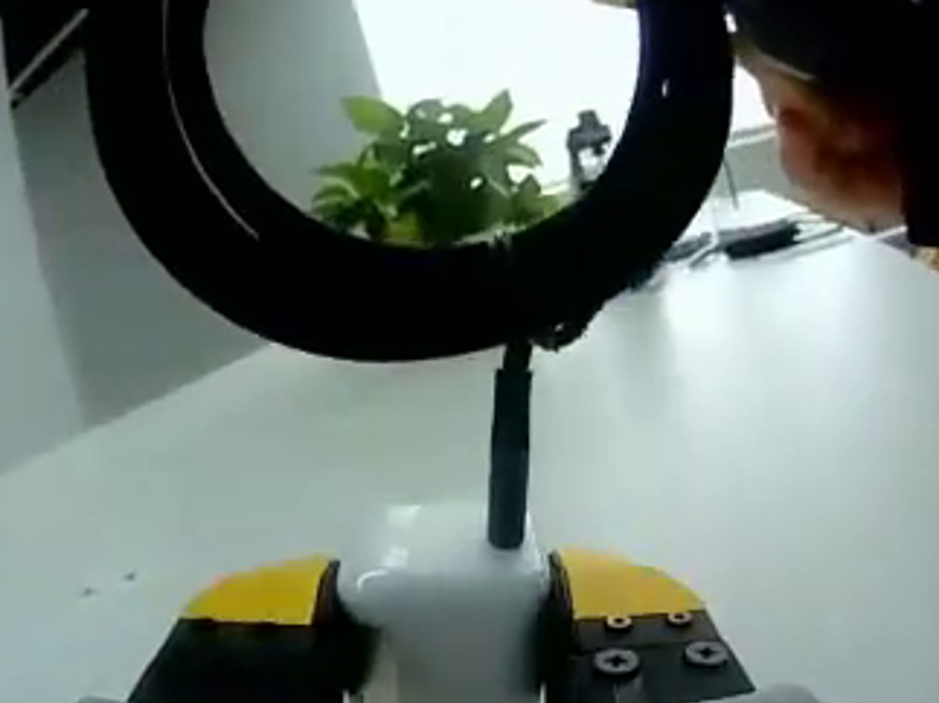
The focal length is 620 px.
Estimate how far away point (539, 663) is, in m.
0.089
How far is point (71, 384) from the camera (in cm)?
235.5
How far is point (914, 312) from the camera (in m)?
0.362
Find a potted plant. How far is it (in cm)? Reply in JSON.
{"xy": [440, 175], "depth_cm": 80.9}
